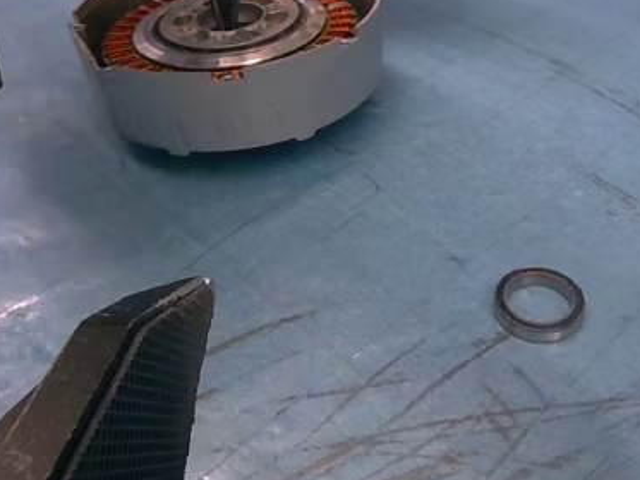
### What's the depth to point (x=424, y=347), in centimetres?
15.2 centimetres

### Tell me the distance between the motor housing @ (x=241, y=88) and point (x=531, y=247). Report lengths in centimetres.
8.9 centimetres

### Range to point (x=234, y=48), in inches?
8.0 inches

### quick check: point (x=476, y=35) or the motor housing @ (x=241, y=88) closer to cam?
The motor housing @ (x=241, y=88)

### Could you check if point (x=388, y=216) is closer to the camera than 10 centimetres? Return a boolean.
False

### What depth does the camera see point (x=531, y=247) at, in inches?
6.8 inches

